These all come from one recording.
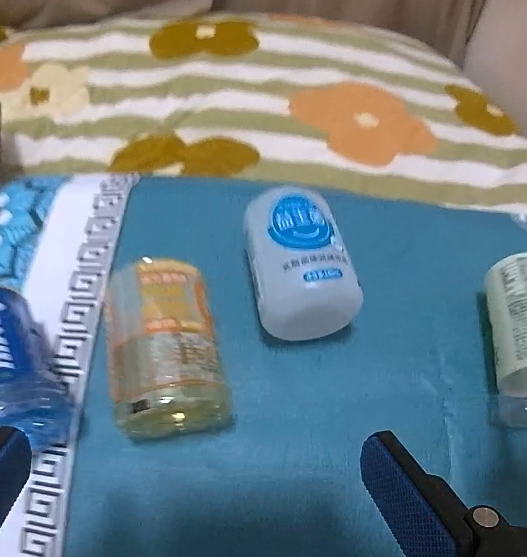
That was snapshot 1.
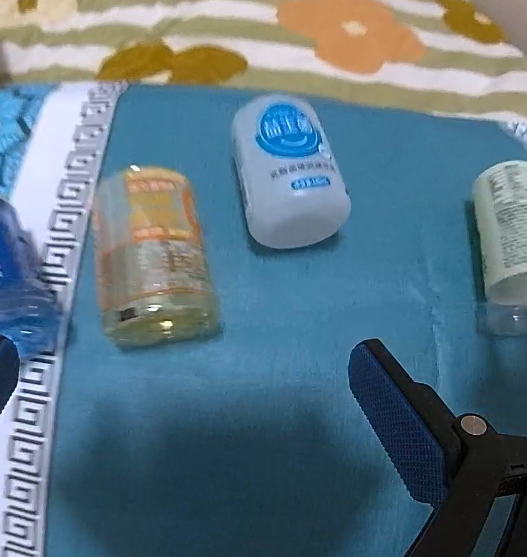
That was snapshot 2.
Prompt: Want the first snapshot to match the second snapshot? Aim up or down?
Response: down

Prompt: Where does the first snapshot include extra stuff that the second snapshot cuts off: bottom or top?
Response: top

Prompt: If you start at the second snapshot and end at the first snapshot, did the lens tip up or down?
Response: up

